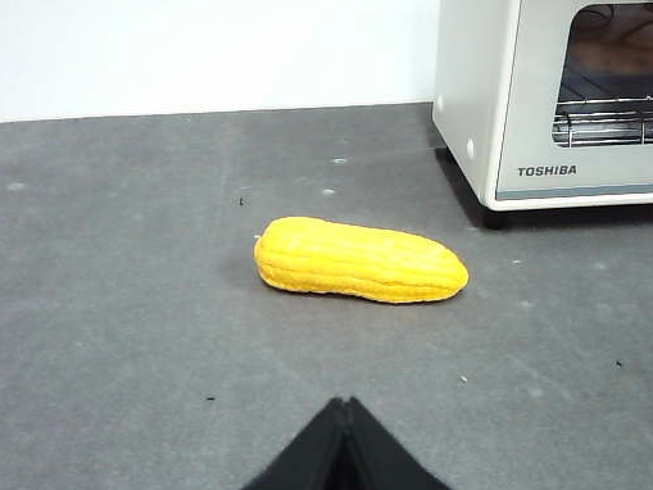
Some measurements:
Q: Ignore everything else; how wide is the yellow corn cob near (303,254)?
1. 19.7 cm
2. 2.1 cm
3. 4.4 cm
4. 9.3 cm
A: 3
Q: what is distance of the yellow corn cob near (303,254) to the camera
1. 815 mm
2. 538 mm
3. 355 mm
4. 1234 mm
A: 3
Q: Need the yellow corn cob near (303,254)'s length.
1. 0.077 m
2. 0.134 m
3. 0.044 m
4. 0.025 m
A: 2
